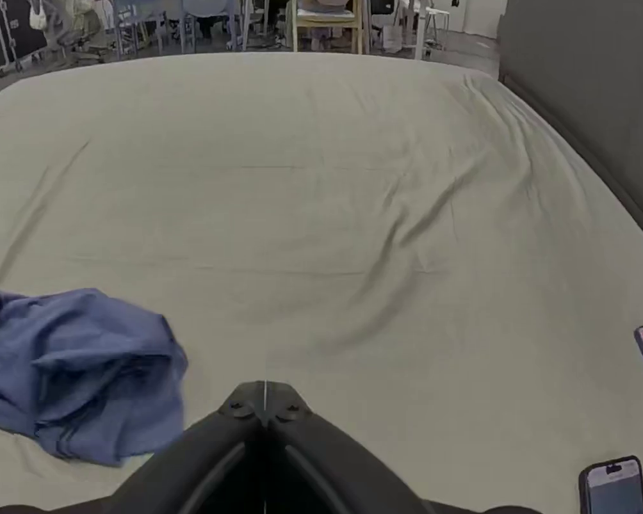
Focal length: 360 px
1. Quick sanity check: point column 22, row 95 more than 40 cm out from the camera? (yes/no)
Yes
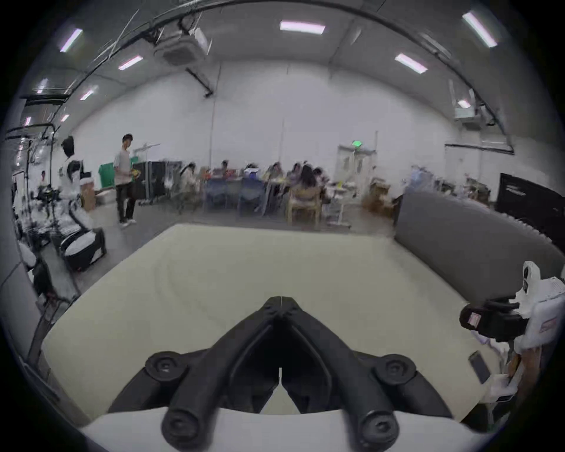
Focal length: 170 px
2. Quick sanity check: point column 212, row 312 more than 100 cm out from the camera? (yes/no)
No
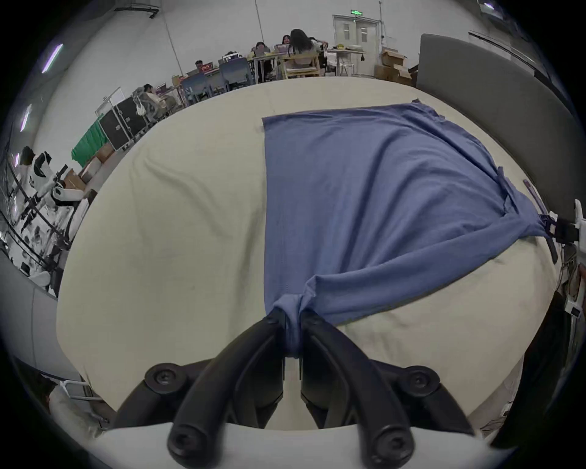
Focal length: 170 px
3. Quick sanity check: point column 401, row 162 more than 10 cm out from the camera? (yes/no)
Yes
